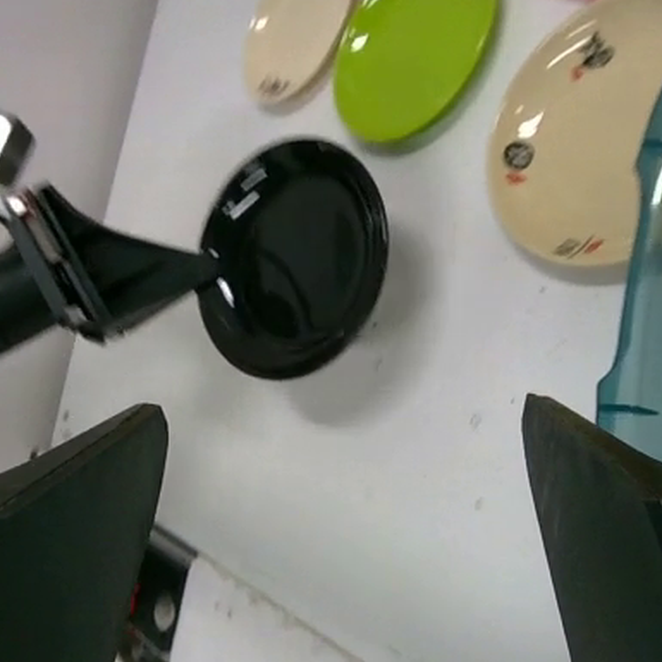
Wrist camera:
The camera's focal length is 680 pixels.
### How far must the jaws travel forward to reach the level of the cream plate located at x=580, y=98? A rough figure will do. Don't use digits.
Twenty-six centimetres

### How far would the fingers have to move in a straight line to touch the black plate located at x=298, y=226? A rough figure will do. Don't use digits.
Twenty-nine centimetres

